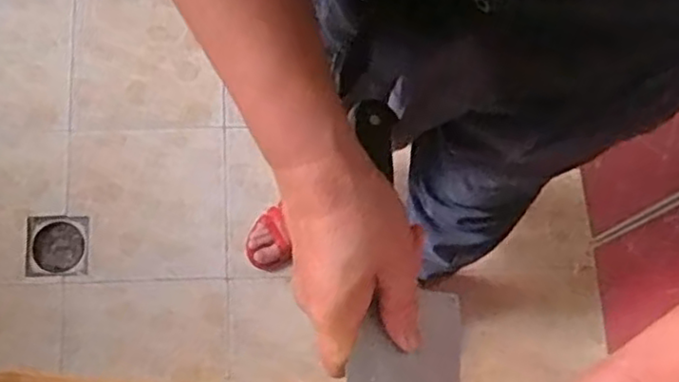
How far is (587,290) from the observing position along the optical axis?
1.23 meters

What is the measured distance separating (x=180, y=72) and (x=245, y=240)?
0.35 meters

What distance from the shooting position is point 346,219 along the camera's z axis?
1.125 feet

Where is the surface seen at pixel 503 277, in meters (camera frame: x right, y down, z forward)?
(0.296, 0.163, 1.257)

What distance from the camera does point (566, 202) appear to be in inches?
50.36

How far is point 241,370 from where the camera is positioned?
43.07 inches

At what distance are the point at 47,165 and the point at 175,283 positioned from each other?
0.32m

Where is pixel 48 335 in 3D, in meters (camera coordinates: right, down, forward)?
(-0.491, 0.244, 1.070)

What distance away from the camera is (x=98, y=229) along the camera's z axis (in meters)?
1.17

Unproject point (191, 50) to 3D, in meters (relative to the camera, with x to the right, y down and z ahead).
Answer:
(-0.285, -0.261, 1.284)

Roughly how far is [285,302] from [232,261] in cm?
12.3

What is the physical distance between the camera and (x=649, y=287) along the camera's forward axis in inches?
37.73

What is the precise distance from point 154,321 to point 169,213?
20.0 centimetres

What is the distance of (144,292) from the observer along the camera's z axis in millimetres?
1143

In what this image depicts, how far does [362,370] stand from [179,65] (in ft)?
3.36

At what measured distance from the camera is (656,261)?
949mm

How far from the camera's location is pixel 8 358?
102.4 cm

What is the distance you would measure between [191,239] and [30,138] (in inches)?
13.69
